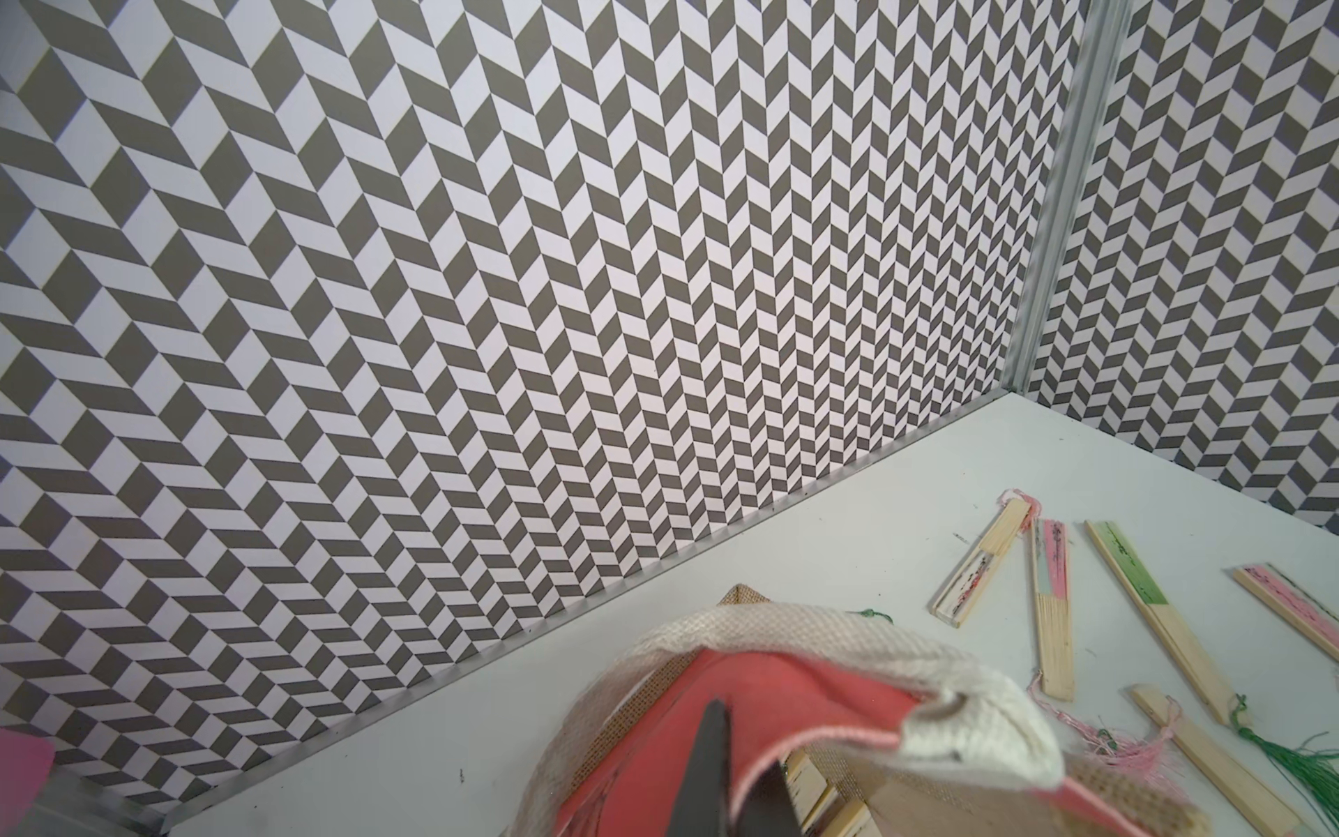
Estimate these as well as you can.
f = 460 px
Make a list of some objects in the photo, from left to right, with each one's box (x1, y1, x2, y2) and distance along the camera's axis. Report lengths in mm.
pink object: [1028, 674, 1188, 802], 360 mm
pink object: [1041, 520, 1068, 599], 531 mm

